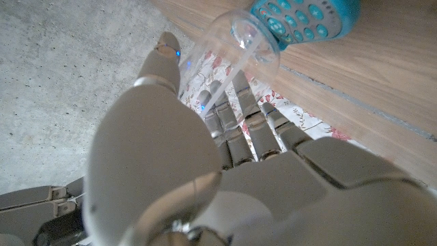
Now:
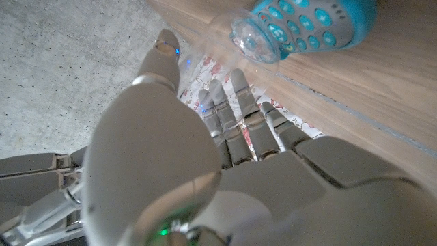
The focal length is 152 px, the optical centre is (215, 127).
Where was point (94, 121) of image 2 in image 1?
[99, 119]
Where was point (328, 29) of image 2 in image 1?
[321, 22]
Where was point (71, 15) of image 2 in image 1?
[72, 14]
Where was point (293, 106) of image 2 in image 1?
[294, 96]
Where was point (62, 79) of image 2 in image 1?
[67, 78]
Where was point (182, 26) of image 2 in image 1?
[182, 20]
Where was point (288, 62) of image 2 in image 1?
[287, 53]
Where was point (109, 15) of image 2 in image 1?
[110, 12]
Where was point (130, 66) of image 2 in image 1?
[131, 63]
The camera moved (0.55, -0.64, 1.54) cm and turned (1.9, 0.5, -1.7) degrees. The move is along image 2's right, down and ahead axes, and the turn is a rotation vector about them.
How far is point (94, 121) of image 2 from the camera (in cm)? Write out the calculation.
In image 1: (99, 119)
Lens distortion: small
Corrected for the turn = (99, 119) rotated by (-1.9, -0.5, 1.7) degrees = (97, 121)
Shift in x = 97 - 94 = 3 px, too small to triangulate
Estimated depth ≈ 77.5 cm
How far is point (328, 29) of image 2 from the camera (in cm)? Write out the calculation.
In image 1: (321, 22)
Lens distortion: small, but non-square pixels can throw off triangulation
Estimated depth ≈ 8.8 cm
